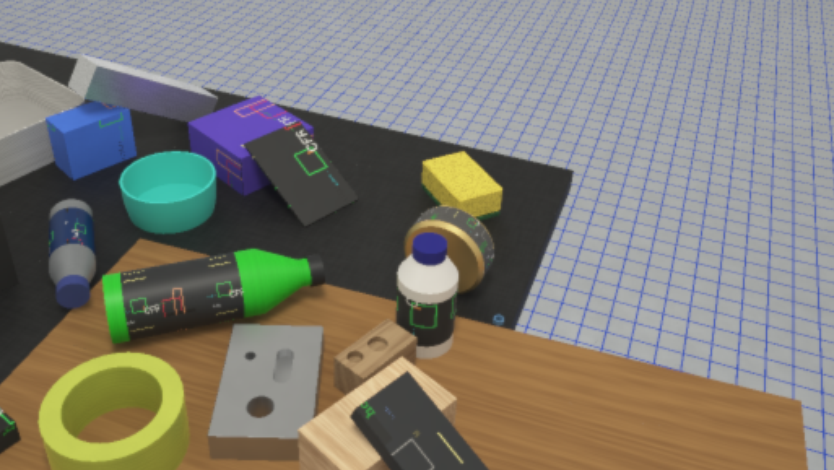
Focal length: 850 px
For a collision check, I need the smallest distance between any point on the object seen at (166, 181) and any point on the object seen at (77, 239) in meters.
~0.034 m
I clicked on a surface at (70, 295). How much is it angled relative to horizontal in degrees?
~89°
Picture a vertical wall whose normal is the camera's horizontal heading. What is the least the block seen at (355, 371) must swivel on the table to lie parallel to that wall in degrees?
~49°
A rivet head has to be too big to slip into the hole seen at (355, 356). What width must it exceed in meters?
~0.014 m
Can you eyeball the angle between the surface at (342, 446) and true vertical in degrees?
~90°
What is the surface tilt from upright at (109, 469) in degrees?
~0°
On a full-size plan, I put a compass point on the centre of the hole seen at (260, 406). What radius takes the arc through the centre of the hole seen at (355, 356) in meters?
~0.089 m
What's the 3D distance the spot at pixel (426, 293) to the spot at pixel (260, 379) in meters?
~0.156 m
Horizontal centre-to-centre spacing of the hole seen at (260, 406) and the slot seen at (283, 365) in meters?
~0.047 m
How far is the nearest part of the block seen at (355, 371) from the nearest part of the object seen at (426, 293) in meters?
~0.006 m
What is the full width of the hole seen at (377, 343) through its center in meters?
~0.017 m
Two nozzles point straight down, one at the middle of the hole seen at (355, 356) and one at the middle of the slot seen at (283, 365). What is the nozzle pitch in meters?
~0.061 m
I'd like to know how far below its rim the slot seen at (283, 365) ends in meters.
~0.009 m
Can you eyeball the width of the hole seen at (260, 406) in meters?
~0.022 m
